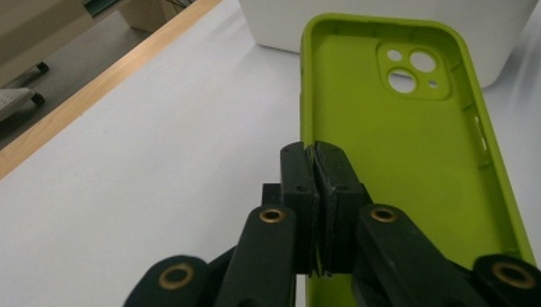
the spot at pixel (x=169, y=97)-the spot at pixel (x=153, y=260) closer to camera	The spot at pixel (x=153, y=260).
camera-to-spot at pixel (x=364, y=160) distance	0.102 m.
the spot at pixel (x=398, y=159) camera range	0.102 m.
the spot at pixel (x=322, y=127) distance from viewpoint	0.109 m.
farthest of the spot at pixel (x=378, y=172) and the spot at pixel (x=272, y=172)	The spot at pixel (x=272, y=172).
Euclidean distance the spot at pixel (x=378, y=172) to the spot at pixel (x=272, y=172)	0.161 m.
